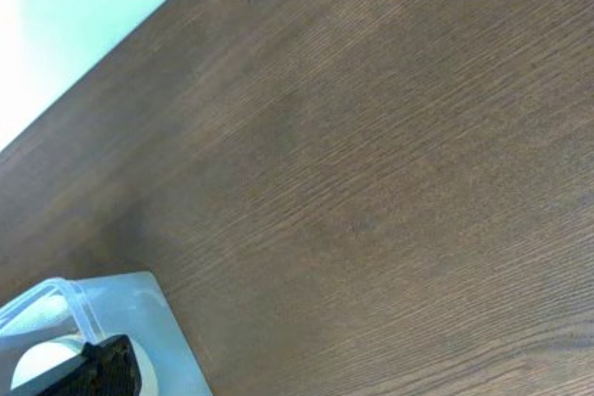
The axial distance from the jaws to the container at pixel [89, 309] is 21.5 centimetres.
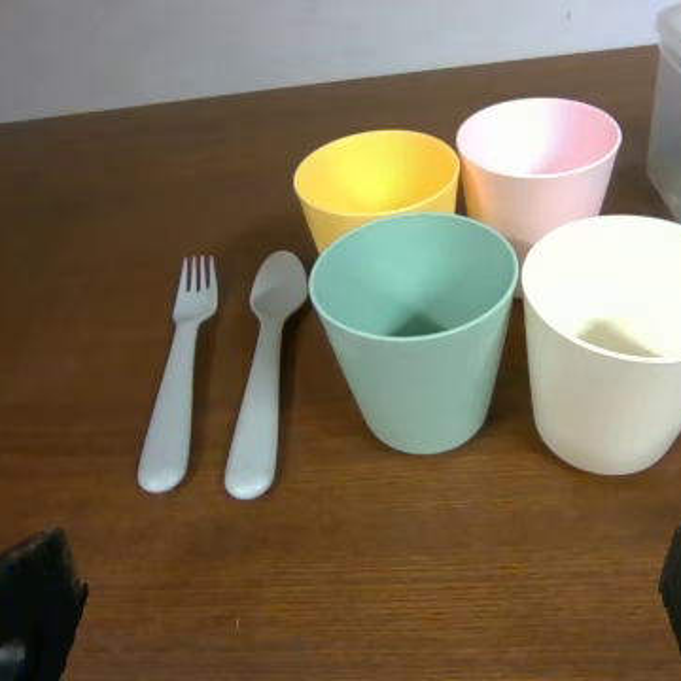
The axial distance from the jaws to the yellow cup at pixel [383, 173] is 25.5 centimetres.
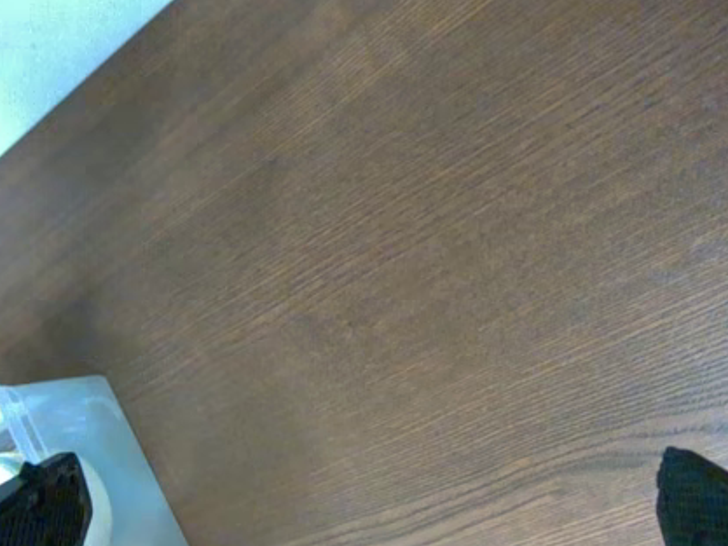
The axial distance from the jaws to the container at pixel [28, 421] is 21.4 centimetres.
